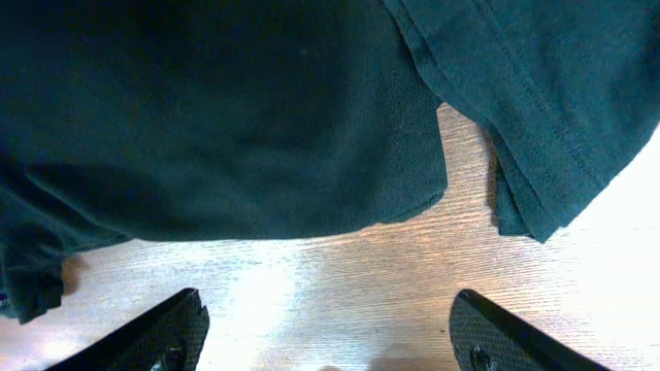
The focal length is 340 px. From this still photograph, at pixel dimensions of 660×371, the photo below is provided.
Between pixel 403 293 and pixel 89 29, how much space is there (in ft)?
0.82

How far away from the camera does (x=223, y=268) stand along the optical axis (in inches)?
10.04

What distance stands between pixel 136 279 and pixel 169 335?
268mm

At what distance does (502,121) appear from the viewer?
12.7cm

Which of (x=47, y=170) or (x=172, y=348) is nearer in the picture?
(x=172, y=348)

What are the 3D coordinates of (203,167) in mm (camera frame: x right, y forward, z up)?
(-77, 208, 11)

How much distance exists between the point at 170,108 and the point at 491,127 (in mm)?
177

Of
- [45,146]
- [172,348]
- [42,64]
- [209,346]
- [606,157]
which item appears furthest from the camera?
[209,346]

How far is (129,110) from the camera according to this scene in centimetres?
21.4

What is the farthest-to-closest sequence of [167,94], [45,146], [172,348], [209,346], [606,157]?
[209,346], [45,146], [167,94], [606,157], [172,348]

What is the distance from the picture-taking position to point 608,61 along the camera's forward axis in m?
0.10

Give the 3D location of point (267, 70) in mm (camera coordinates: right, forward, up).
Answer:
(-31, 173, 59)

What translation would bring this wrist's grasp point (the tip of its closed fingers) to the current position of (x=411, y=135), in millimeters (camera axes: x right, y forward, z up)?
(40, 64, 58)

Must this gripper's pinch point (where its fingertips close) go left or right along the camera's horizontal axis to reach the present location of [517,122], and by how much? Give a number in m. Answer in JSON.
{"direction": "right", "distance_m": 0.071}

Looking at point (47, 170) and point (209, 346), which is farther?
point (209, 346)

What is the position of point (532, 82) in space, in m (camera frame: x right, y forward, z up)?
(0.070, 0.114, 0.035)

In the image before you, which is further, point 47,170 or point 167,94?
point 47,170

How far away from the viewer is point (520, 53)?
112mm

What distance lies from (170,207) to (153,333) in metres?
0.16

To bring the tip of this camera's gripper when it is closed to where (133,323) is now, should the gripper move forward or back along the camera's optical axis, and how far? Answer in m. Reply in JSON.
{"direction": "back", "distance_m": 0.024}

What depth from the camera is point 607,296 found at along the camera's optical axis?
169mm

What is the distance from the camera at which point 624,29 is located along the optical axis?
9.7 cm

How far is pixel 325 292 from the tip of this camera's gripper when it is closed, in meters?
0.14

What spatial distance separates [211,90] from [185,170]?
5.7 centimetres

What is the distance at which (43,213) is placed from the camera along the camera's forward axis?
0.27m

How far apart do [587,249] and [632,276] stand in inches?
0.95

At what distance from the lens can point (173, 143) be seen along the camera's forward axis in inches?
8.36
